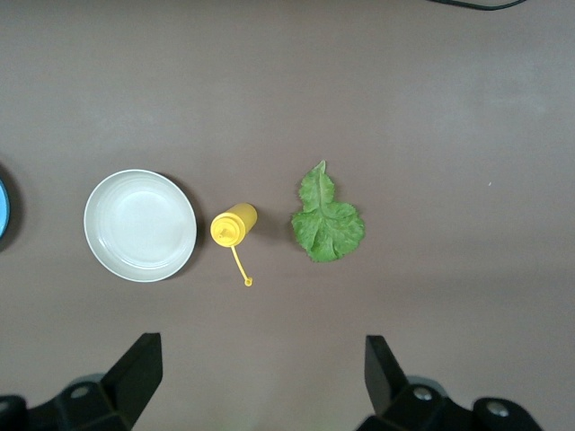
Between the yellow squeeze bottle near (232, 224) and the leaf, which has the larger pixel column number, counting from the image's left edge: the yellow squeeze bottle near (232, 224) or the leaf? the leaf
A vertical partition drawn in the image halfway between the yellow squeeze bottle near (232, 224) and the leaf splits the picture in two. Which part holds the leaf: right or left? right
